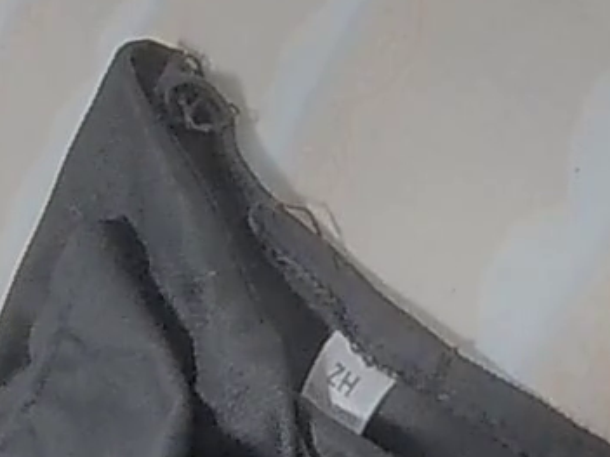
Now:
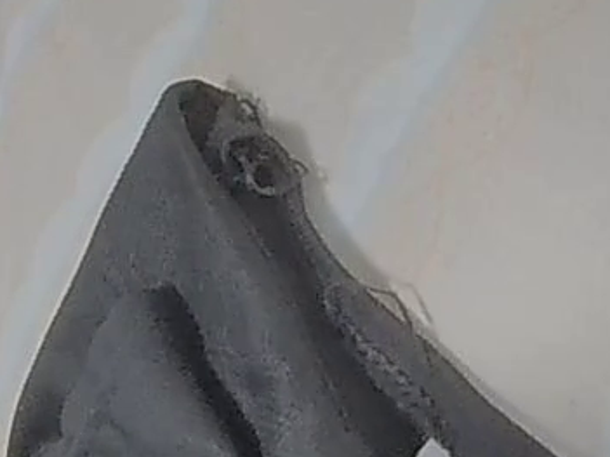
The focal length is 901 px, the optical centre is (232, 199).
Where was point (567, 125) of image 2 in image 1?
[449, 57]
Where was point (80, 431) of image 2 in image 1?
[44, 350]
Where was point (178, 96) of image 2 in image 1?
[130, 53]
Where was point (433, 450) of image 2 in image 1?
[337, 340]
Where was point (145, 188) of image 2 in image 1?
[100, 133]
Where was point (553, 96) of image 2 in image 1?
[438, 33]
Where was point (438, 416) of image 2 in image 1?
[342, 311]
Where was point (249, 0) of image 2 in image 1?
out of view
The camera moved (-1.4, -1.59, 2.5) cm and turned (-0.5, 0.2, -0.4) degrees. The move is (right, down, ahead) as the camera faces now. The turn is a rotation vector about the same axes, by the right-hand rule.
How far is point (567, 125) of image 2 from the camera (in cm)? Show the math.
In image 1: (449, 57)
Lens distortion: too large to triangulate
Depth by eye ≈ 14.1 cm
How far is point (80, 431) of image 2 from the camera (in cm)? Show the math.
In image 1: (44, 350)
Lens distortion: small
Corrected for the turn = (44, 350) rotated by (0.5, -0.2, 0.4) degrees = (40, 341)
Shift in y = 341 - 431 = -90 px
Pixels from centre = 341 - 199 = 142 px
Depth = (focal length * move down - pixels from centre * move ahead) / shift = (901 * (-1.59) - 142 * 2.5) / (-90) = (-1432.59 - 355) / (-90) = -1787.59 / (-90) = 19.9 cm
